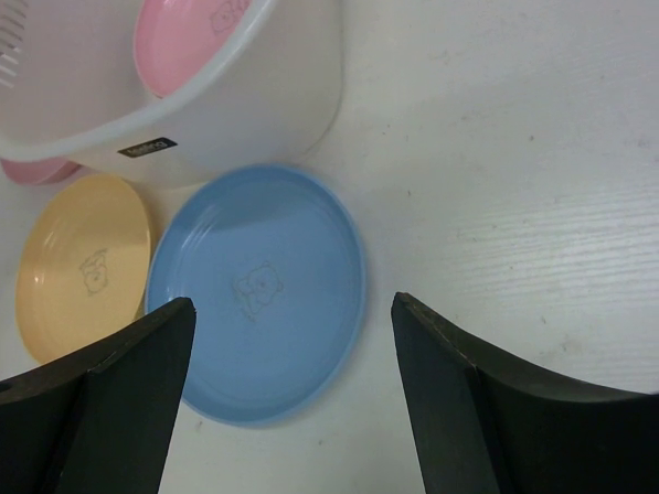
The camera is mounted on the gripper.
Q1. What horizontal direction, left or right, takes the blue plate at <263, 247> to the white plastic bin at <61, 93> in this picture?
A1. left

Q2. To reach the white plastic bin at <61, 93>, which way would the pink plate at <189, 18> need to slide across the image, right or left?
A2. left

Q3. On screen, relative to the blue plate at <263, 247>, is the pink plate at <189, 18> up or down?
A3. up

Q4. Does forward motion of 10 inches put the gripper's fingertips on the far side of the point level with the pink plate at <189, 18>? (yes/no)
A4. no

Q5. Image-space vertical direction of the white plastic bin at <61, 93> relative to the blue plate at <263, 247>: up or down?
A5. up

